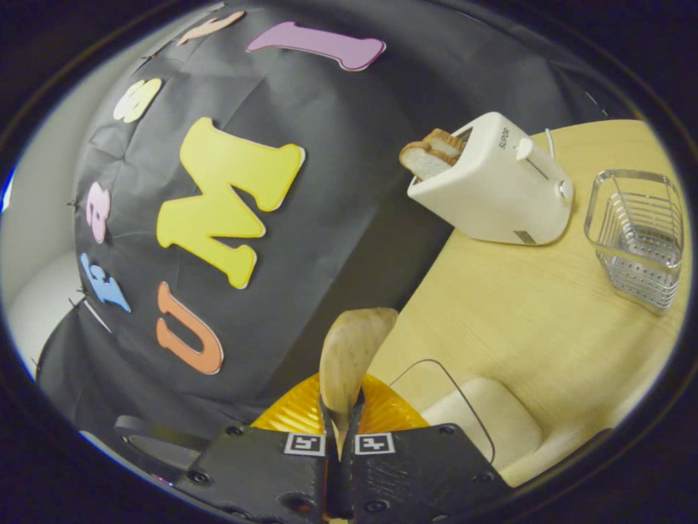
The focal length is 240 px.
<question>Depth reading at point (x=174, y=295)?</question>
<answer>Around 54.5 cm.</answer>
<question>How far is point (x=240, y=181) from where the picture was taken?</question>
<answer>Around 43.3 cm.</answer>
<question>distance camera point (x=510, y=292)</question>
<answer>Around 28.9 cm.</answer>
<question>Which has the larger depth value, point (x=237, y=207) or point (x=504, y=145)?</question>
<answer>Point (x=237, y=207).</answer>
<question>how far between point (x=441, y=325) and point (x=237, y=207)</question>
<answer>Around 48.0 cm.</answer>
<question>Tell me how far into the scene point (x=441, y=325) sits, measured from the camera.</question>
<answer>Around 39.4 cm.</answer>
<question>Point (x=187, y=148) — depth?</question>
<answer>Around 39.9 cm.</answer>
